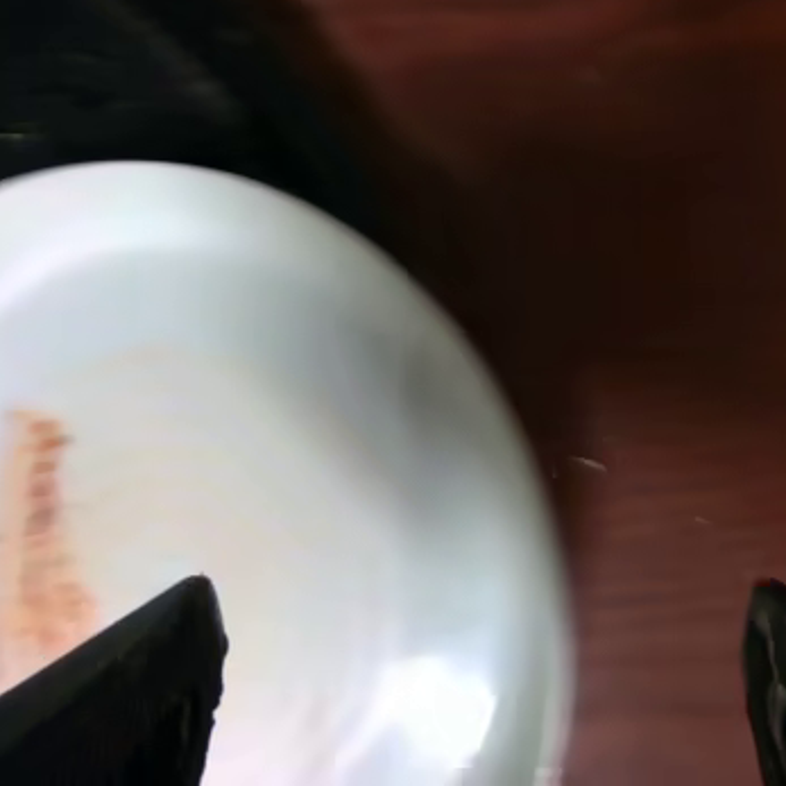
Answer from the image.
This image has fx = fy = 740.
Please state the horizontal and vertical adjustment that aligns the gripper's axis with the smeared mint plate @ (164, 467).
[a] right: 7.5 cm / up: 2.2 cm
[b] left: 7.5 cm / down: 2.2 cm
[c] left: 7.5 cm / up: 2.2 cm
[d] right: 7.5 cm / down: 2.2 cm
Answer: b
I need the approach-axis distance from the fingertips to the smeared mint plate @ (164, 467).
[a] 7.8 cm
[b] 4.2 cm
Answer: a
